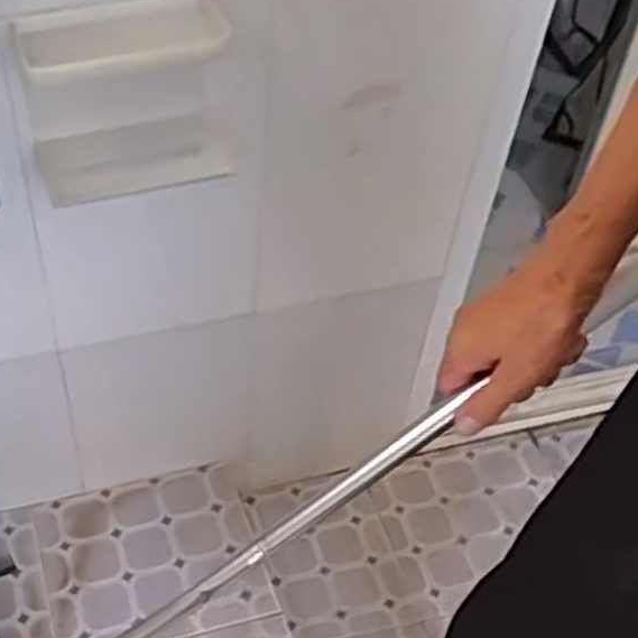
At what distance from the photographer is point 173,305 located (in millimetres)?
1078

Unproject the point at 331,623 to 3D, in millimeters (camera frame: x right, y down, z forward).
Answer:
(21, 441, 1237)

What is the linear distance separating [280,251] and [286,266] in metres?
0.03

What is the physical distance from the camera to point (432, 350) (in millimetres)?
1300

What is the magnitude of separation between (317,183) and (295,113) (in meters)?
0.10

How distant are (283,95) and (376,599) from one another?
726 mm

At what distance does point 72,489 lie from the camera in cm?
122.3

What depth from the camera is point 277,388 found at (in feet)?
4.08

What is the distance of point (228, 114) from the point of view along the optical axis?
0.93m

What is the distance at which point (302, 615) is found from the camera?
123.8 cm

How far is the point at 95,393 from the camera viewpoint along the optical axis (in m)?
1.12

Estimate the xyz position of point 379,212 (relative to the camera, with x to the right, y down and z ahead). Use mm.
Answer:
(66, -118, 1102)

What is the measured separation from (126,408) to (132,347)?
0.11 m

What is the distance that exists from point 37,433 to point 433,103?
61.5 centimetres

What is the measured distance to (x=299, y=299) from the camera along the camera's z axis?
3.763 ft

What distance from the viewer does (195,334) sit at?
1.12 meters

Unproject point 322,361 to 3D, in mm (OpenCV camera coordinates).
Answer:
(2, 63, 1243)
